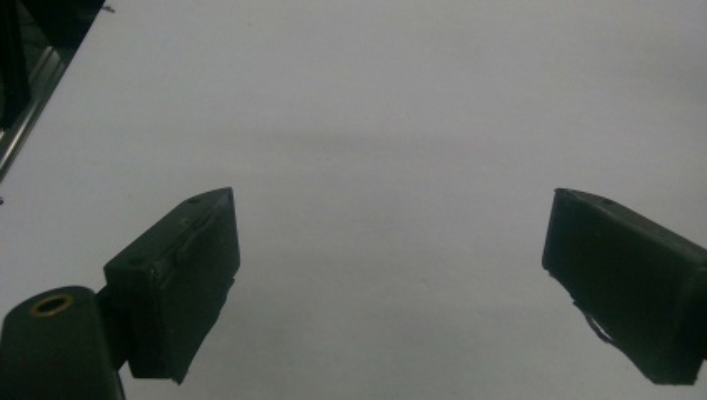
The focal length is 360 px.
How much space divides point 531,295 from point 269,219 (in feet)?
0.341

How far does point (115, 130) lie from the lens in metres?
0.156

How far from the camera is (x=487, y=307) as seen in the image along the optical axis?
0.131 metres

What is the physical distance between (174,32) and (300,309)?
164mm

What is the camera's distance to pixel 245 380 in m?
0.112

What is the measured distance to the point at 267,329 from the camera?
0.120 metres

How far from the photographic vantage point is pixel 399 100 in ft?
0.600

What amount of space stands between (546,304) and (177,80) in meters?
0.189

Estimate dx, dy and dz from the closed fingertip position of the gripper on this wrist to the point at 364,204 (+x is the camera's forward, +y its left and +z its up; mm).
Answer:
(37, 5, 5)

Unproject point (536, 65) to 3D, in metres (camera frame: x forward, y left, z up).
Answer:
(0.211, -0.109, 0.079)

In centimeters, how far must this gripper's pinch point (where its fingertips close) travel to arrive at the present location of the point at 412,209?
4.0

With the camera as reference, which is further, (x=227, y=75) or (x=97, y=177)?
(x=227, y=75)

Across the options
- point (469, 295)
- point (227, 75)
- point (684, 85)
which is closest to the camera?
point (469, 295)

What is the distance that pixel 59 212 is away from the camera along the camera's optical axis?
134mm

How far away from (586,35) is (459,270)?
202mm

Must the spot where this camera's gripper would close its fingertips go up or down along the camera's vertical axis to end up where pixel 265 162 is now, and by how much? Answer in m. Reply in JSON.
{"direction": "up", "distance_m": 0.022}

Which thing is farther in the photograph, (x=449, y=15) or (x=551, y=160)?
(x=449, y=15)

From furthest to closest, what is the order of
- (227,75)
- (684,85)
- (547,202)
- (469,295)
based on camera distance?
(684,85) > (227,75) > (547,202) > (469,295)

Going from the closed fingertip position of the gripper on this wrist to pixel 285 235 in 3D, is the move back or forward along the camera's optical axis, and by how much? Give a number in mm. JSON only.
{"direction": "forward", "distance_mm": 26}

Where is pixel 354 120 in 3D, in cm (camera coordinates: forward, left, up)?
(17.2, -0.1, 3.7)

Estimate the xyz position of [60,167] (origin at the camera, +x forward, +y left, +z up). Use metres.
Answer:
(0.144, 0.117, 0.013)

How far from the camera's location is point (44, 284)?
4.75 inches

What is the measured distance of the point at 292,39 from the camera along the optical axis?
7.87 inches

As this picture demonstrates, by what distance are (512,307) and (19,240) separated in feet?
0.587

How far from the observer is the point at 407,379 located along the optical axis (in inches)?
4.57

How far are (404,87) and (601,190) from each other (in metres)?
0.106
